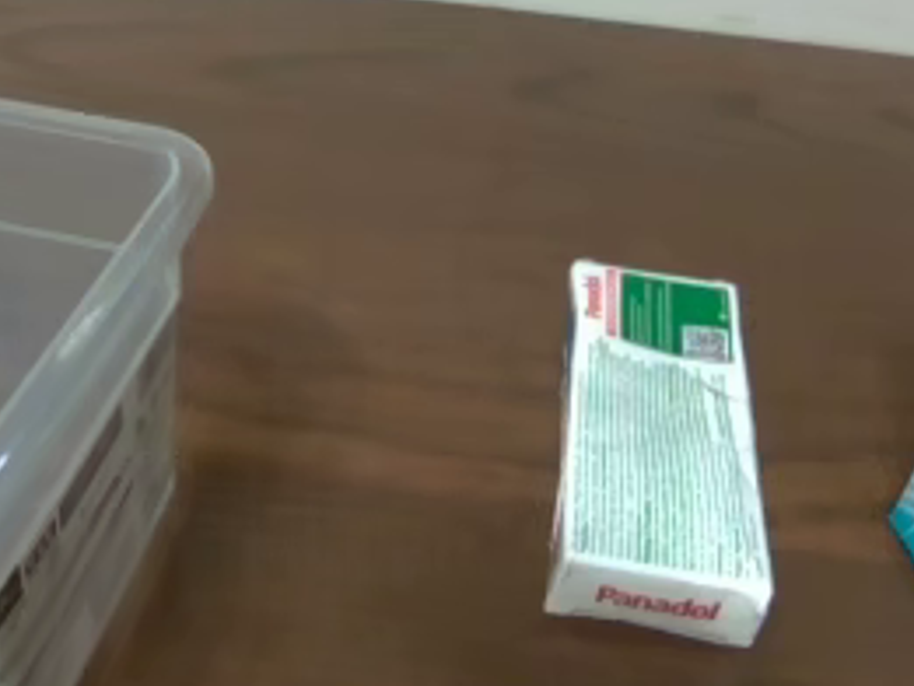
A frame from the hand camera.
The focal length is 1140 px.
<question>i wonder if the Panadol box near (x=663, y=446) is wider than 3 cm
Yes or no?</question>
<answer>yes</answer>
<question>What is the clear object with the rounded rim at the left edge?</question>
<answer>A clear plastic container</answer>
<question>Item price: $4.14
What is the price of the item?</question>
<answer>The item's price is $4.14.</answer>
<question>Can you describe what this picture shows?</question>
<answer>A white and green Panadol box lies on a brown wood-grain surface, with part of a clear plastic container at the left and a bit of a teal object at the right edge.</answer>
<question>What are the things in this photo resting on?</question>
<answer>They are resting on a brown wood-grain surface.</answer>
